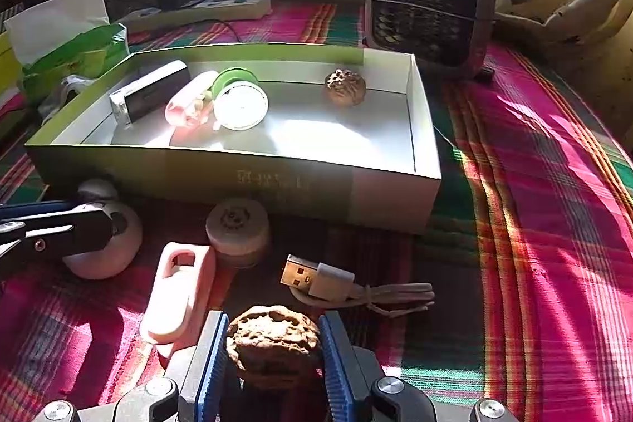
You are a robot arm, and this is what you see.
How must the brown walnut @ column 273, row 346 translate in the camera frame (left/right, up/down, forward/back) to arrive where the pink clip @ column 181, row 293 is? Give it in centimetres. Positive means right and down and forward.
[-3.3, -1.3, 2.0]
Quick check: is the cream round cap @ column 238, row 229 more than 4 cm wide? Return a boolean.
False
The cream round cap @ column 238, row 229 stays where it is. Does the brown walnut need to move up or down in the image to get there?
up
